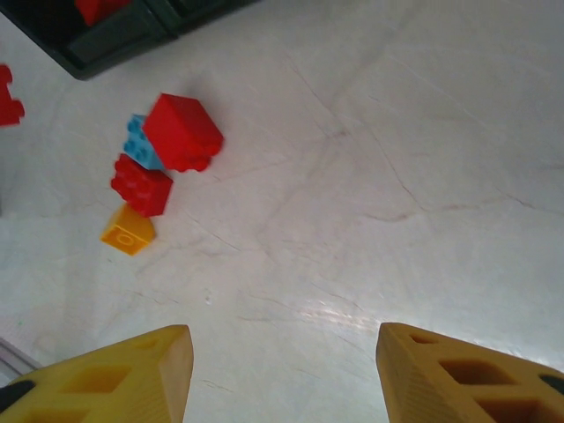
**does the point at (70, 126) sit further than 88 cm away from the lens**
no

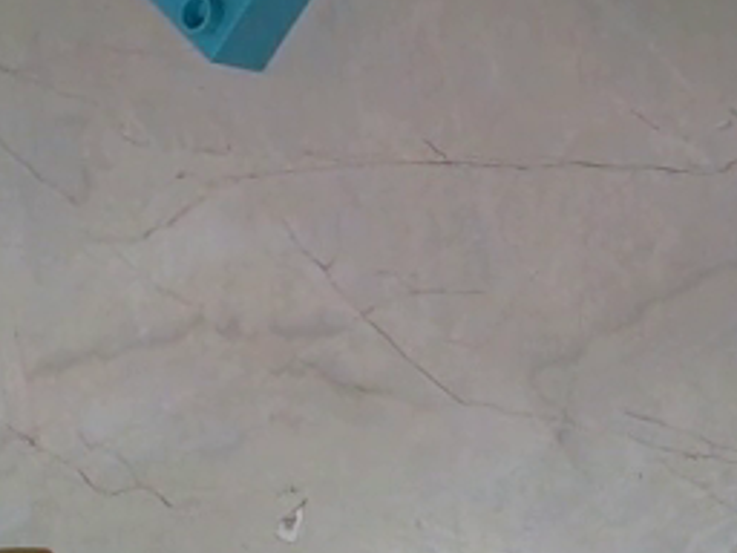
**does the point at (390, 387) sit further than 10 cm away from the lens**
yes

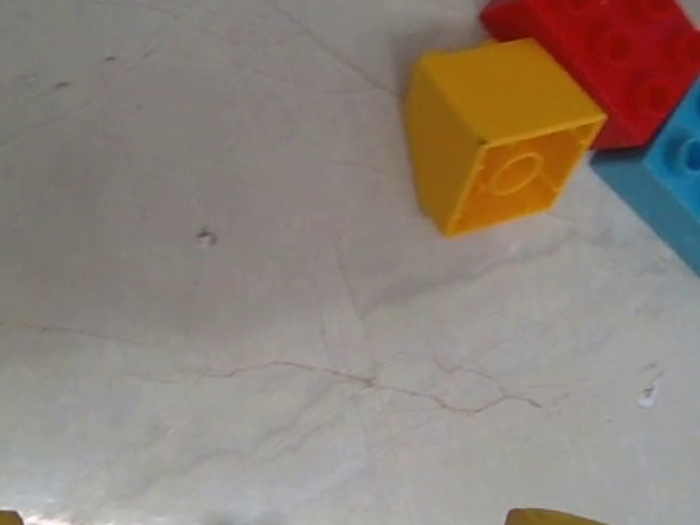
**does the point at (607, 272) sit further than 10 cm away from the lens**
yes

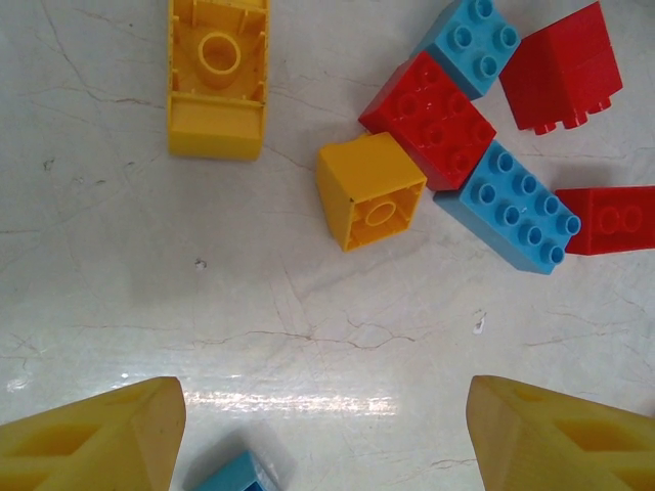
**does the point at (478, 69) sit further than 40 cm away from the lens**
no

